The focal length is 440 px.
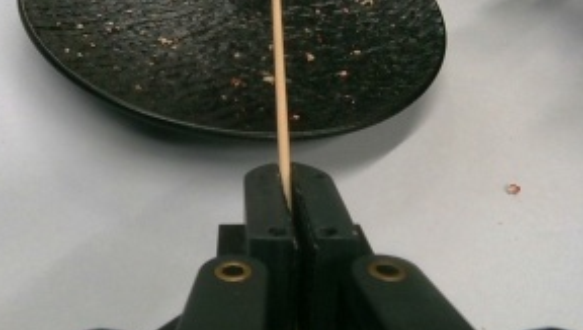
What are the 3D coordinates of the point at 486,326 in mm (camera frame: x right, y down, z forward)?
(67, 56, 159)

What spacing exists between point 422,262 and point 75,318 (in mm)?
123

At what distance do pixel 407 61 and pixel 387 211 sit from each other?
0.250 feet

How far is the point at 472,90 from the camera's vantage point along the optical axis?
0.24 metres

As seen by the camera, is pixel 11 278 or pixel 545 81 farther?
pixel 545 81

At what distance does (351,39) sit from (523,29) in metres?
0.13

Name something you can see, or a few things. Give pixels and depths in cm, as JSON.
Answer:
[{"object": "plate", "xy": [144, 25], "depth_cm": 20.5}]

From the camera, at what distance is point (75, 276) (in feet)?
0.45

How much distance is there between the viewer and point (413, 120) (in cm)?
21.9

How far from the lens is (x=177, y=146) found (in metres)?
0.18

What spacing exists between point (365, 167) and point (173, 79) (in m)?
0.09

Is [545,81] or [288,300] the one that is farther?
[545,81]

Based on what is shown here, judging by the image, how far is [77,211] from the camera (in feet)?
0.49

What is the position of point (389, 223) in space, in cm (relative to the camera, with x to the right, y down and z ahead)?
(3.8, 2.3, 17.8)

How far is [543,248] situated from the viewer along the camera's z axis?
0.19 meters

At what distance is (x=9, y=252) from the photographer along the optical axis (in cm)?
13.6

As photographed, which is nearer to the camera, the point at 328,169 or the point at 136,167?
the point at 136,167

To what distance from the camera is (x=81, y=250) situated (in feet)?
0.47
